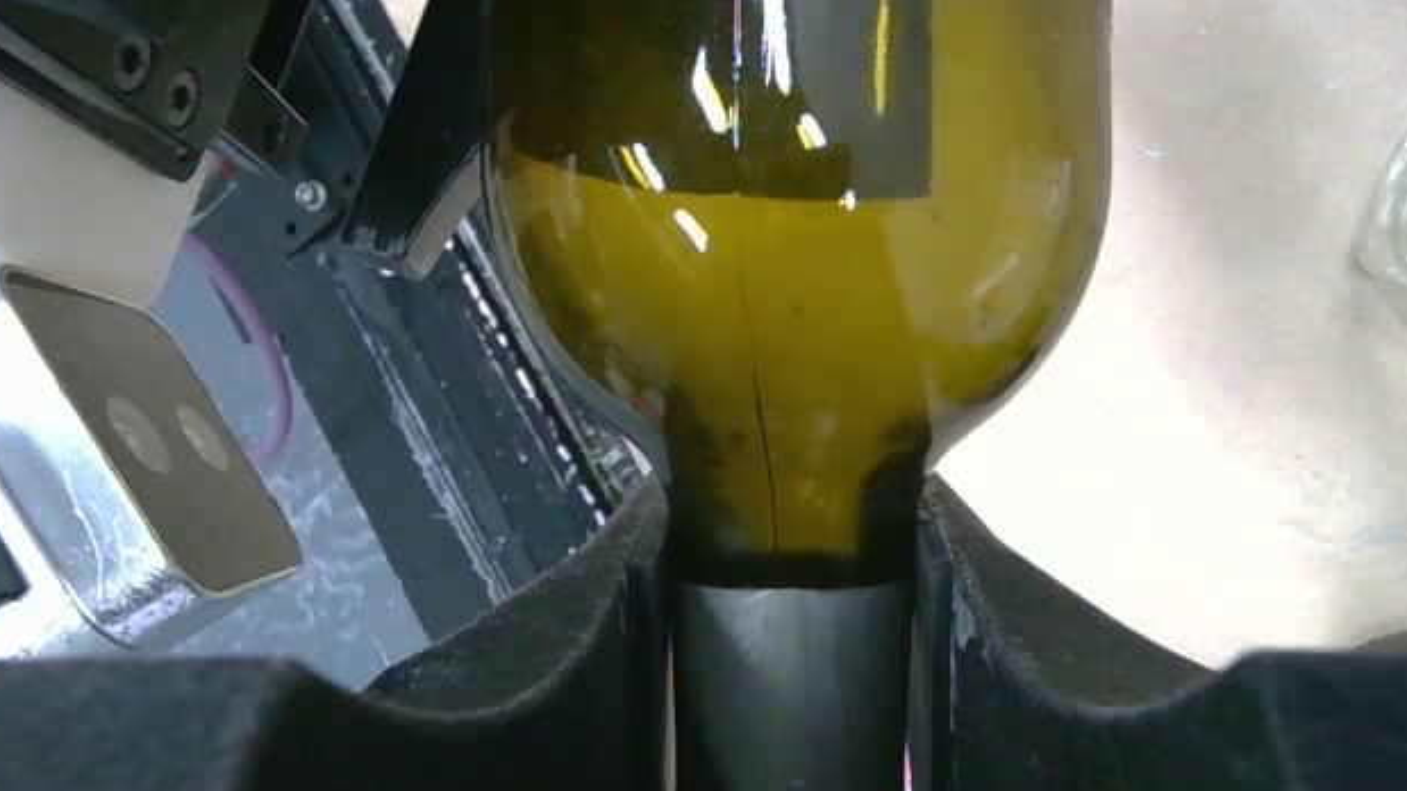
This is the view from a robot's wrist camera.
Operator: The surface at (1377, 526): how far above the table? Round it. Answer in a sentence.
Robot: Relative to the table, the height of the surface at (1377, 526) is 0.00 metres.
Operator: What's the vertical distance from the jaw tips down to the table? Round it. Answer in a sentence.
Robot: The fingertips are 0.23 metres off the table.
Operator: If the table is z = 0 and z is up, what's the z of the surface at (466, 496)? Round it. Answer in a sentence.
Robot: Relative to the table, the height of the surface at (466, 496) is 0.00 metres.
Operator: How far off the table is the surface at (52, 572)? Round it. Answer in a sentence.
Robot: Measured up from the table, the surface at (52, 572) is at 0.30 metres.
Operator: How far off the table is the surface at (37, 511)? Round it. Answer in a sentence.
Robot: Measured up from the table, the surface at (37, 511) is at 0.30 metres.
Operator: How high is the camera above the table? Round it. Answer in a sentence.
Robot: The camera is 0.37 metres above the table.
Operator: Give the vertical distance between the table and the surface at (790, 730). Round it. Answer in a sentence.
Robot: The surface at (790, 730) is 0.27 metres above the table.
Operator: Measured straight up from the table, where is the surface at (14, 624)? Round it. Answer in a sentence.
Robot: Relative to the table, the height of the surface at (14, 624) is 0.31 metres.
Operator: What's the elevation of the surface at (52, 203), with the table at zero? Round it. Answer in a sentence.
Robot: Relative to the table, the height of the surface at (52, 203) is 0.29 metres.
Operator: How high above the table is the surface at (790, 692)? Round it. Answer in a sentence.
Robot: Measured up from the table, the surface at (790, 692) is at 0.27 metres.
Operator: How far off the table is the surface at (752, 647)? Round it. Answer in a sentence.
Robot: Measured up from the table, the surface at (752, 647) is at 0.27 metres.
